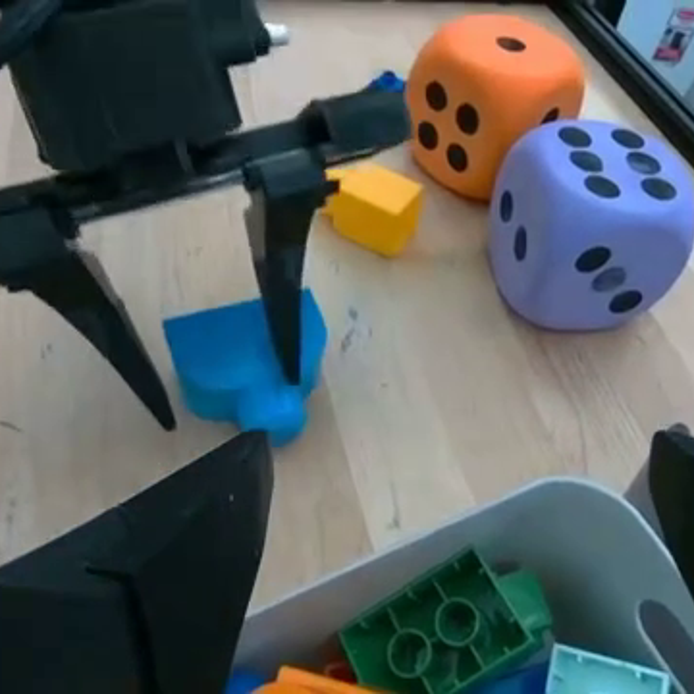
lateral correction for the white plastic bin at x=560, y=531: right
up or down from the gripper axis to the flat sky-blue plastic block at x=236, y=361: down
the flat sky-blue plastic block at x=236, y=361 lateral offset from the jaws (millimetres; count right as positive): -78
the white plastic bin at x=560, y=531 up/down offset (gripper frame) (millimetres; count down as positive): 65
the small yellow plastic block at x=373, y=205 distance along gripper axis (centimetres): 23
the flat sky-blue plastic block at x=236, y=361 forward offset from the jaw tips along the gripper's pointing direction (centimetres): 13
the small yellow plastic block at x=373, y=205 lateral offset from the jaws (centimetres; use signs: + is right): -3
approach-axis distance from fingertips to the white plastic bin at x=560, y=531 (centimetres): 7
